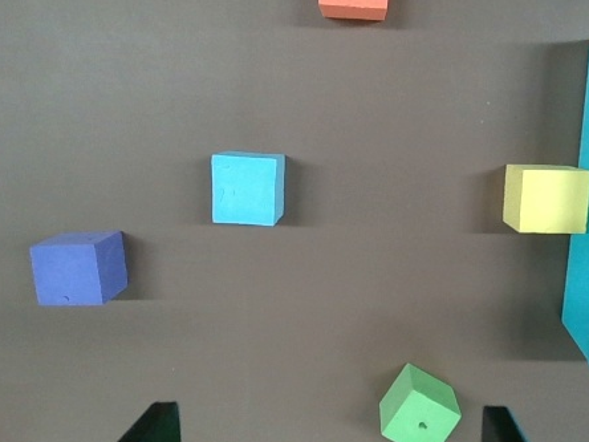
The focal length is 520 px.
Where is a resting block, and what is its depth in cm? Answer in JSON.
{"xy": [421, 410], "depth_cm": 52.1}
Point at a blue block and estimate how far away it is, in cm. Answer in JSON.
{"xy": [78, 267], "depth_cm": 48.7}
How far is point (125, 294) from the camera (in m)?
0.557
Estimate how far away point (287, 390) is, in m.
0.584
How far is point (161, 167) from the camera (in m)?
0.528
